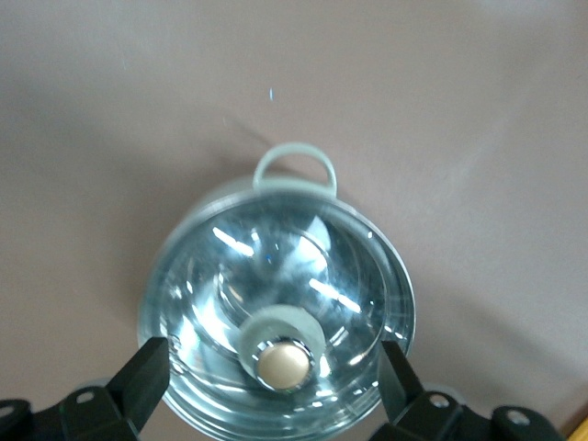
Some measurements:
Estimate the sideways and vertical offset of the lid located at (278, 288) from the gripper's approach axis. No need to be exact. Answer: Move 1 centimeter left and 4 centimeters down.
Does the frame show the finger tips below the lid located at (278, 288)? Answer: Yes.
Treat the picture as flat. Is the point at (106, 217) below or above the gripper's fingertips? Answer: In the picture, the point at (106, 217) is above the gripper's fingertips.
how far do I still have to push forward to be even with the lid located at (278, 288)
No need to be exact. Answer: About 26 centimeters along the axis.
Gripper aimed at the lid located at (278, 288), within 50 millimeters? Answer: yes
